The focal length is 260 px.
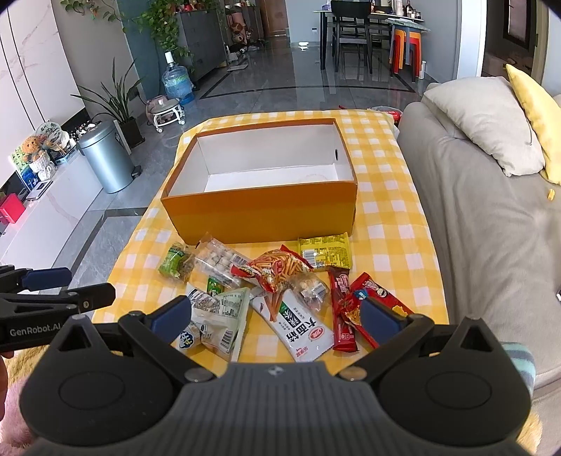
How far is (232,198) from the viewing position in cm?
36.9

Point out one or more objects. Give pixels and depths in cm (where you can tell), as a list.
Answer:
- red chip packet (380, 298)
- long dark-red wrapped bar (343, 312): 31.1 cm

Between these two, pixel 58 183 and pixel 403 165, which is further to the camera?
pixel 58 183

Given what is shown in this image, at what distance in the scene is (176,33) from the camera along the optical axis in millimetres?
1954

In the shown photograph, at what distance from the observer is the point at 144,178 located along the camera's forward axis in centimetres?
141.8

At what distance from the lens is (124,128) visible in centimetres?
163.3

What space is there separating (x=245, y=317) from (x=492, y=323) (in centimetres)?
44.6

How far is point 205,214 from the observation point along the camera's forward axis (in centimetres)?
39.5

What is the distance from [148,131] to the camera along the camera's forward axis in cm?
193.2

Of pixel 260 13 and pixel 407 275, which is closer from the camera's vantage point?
pixel 407 275

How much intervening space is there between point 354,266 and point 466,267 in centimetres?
31.0

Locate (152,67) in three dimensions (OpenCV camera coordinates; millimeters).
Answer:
(-1270, -1732, 2065)

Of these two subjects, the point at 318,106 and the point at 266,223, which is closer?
the point at 266,223

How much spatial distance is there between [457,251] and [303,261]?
41.0cm

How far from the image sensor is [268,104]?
6.316 feet

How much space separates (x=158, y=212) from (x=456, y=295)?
68.8 centimetres

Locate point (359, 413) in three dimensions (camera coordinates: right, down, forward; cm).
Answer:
(1.7, 3.5, 4.2)

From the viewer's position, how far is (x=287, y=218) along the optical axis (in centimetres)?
39.6
